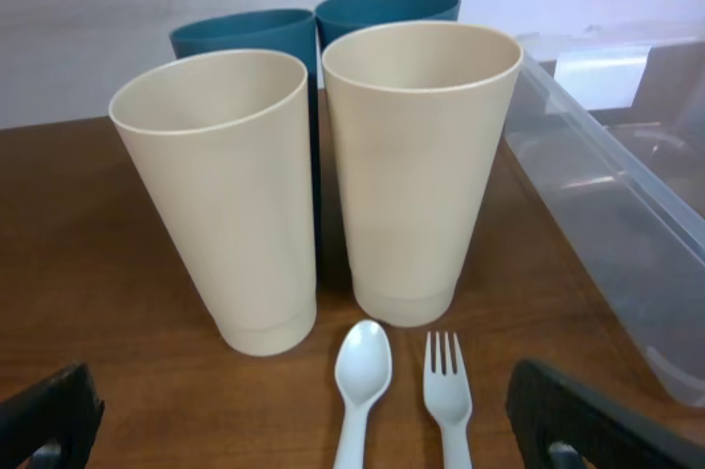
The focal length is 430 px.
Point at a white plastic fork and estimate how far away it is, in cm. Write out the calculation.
Pixel: (445, 383)
Opposite edges: (424, 400), (471, 400)
Span in the image = 471 − 424 = 47 px
Physical span ≈ 2.5 cm
Depth = focal length × physical span / span in the image = 430 × 2.5 / 47 = 22.9 cm
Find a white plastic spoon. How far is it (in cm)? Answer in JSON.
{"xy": [363, 363], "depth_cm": 25.7}
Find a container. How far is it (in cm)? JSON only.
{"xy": [607, 84], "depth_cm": 39.8}
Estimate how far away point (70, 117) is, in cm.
61.5
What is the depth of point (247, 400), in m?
0.26
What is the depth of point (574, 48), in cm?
38.9
